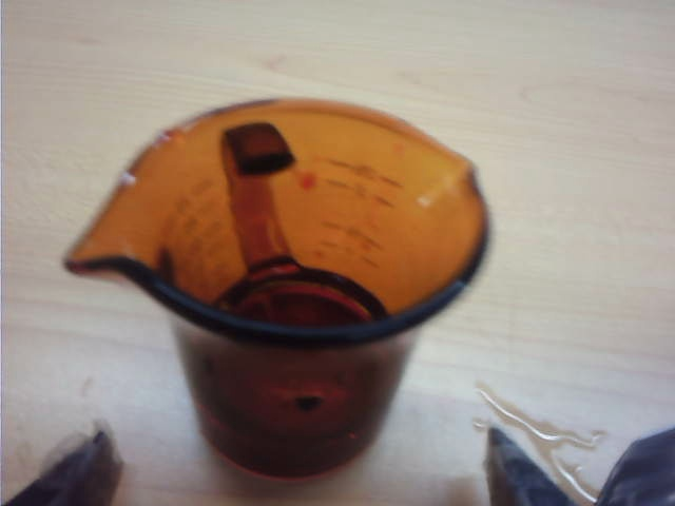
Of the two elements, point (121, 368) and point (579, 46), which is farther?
point (579, 46)

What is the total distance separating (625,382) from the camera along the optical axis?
133 mm

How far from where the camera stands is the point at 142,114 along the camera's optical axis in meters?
0.195

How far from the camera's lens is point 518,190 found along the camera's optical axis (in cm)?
18.8

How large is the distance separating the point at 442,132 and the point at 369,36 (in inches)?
3.79

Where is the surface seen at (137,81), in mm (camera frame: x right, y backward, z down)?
(-90, -211, -75)

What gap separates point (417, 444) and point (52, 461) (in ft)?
0.266

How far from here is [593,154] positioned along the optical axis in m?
0.212

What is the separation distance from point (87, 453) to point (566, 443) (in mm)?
107

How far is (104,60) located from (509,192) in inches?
7.42

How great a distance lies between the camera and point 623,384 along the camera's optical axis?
0.435 ft

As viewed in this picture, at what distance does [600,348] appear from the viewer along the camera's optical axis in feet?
0.460

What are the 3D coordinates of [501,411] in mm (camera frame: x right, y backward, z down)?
(40, -123, 41)

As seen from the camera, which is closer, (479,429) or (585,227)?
(479,429)

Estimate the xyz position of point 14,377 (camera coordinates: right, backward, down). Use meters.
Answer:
(-0.079, -0.115, 0.030)

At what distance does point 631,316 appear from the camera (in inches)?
5.89

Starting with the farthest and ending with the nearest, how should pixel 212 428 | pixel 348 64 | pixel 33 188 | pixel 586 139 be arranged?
pixel 348 64 → pixel 586 139 → pixel 33 188 → pixel 212 428

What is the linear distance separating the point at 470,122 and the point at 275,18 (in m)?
0.133

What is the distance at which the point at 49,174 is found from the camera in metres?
0.164

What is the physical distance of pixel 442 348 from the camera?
0.440 ft

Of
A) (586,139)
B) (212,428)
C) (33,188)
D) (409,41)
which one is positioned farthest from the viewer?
(409,41)

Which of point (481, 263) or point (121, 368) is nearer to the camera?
point (121, 368)

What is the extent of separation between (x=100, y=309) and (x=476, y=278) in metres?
0.110
